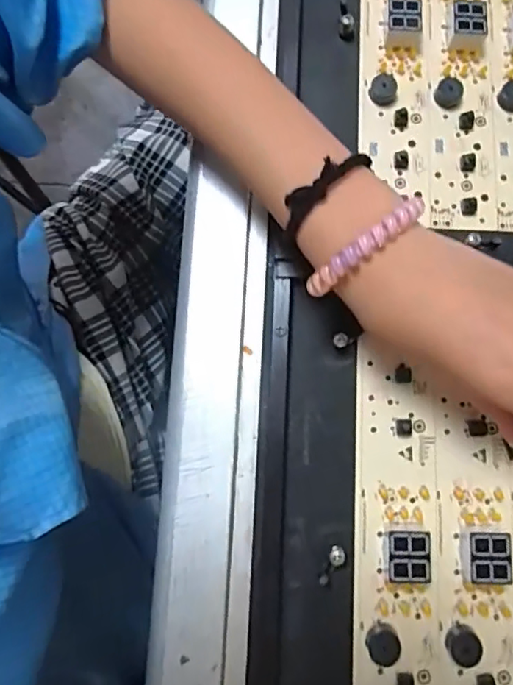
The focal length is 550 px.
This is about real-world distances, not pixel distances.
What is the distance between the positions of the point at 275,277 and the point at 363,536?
147 millimetres

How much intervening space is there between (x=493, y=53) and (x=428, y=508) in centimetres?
28.0

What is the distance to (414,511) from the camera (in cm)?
29.9

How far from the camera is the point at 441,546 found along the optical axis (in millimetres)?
296

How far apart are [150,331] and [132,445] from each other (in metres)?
0.122

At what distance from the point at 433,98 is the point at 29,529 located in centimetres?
32.3

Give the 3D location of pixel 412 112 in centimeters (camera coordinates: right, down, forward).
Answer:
(9.9, -14.5, 32.2)

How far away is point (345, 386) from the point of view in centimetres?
30.9

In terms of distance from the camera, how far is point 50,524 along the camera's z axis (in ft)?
0.943

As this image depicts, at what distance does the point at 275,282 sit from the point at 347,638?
0.188 meters

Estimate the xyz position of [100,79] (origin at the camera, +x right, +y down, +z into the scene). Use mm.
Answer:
(-334, -580, 1193)

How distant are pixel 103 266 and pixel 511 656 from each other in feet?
1.427

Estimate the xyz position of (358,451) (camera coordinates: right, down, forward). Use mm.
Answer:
(58, 58, 306)

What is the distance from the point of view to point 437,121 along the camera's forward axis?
1.050ft

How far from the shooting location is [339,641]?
11.68 inches

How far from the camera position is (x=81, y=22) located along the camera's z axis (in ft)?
0.846

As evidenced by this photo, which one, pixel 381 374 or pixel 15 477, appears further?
pixel 381 374

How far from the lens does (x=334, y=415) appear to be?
309 millimetres

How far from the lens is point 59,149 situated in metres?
1.210
